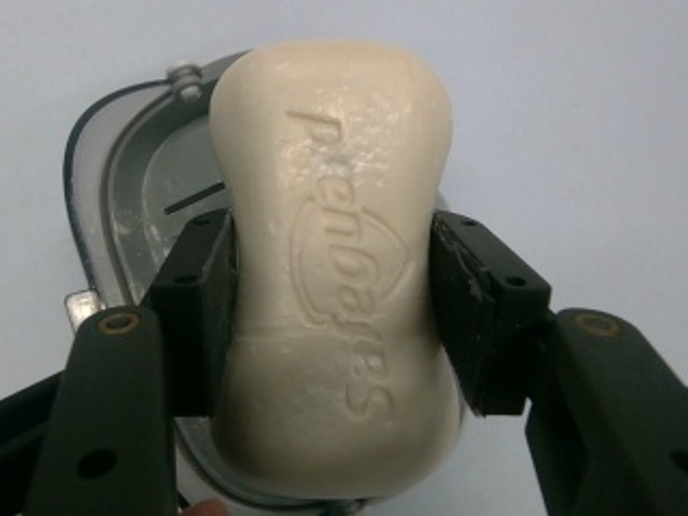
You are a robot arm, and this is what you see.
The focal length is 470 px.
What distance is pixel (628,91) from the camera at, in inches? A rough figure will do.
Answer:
8 in.
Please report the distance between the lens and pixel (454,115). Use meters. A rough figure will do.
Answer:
0.18 m.
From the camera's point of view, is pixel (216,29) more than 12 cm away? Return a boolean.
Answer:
True
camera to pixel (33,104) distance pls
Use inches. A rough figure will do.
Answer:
6 in.
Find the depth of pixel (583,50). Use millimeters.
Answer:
195 mm.
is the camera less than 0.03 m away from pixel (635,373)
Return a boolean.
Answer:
False
